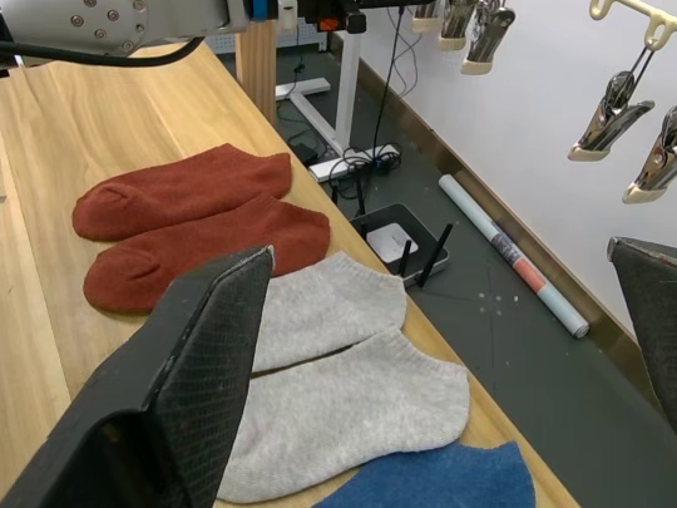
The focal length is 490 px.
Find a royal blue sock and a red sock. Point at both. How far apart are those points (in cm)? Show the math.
Royal blue sock: pixel (455, 476), depth ≈ 31.8 cm
Red sock: pixel (132, 272), depth ≈ 38.9 cm
Offset in the image plane ≈ 28.0 cm
Depth offset = 38.9 - 31.8 = 7.1 cm
Distance = √(offset in the image plane² + depth offset²) = √(28.0² + 7.1²) = 28.9 cm
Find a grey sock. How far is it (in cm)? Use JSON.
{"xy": [327, 306], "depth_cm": 40.5}
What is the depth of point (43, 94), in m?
0.563
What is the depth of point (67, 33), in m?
0.265
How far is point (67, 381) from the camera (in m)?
0.327
